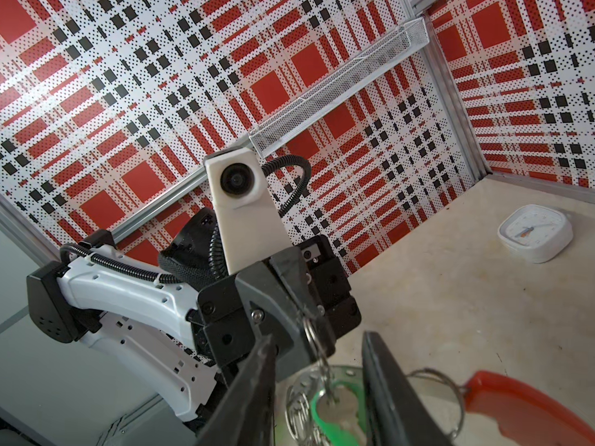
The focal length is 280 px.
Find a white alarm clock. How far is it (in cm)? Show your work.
Pixel: (535, 231)
Endpoints: (515, 253), (557, 211)
Apparent size = sqrt((557 - 515)**2 + (253 - 211)**2) = 59 px
True size ~ 9.8 cm
Distance from the camera = focal length * true size / apparent size = 280 * 9.8 / 59 = 46.5 cm
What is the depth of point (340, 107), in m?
0.71
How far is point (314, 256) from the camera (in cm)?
21.2
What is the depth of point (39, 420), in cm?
77.5
